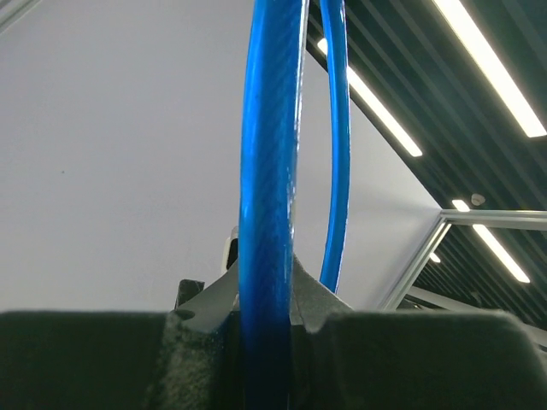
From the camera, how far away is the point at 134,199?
2.232ft

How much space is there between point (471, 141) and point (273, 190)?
8.150 ft

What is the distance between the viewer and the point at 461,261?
11.398 ft

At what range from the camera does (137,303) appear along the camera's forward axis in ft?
2.256

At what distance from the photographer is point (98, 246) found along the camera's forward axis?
66.1 cm

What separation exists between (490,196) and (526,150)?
56.1cm

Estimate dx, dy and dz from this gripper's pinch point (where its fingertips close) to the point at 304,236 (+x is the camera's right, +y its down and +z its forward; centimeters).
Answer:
(7.2, 4.5, 64.4)

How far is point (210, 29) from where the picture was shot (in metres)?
0.717

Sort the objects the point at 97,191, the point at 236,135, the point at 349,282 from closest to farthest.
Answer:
1. the point at 97,191
2. the point at 236,135
3. the point at 349,282

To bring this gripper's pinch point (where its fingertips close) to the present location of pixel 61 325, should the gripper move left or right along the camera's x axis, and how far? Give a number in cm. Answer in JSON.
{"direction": "left", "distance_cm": 1.8}

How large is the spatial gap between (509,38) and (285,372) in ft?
6.607

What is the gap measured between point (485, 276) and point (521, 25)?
2616mm

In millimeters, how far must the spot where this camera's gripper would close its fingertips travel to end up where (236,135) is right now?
627

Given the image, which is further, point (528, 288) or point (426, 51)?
point (528, 288)

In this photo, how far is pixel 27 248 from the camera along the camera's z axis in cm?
62.0

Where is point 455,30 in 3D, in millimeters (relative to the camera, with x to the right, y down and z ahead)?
(920, -917, 1677)

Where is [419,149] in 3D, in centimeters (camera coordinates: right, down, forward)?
(111.4, -47.0, 257.2)

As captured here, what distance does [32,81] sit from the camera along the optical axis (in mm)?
615

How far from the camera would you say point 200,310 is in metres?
0.077

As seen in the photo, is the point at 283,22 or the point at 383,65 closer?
the point at 283,22

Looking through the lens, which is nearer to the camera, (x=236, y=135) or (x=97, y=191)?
(x=97, y=191)

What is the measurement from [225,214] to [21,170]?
39.4 cm

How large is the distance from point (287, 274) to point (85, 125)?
70.6 centimetres

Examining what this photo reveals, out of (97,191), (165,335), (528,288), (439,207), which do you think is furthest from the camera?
(528,288)

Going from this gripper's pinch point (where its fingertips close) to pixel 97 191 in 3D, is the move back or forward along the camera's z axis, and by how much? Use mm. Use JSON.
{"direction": "forward", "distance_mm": 508}

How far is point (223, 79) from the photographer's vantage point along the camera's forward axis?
72.9 cm

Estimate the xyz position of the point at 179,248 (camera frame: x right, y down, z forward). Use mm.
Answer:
(-206, 85, 712)
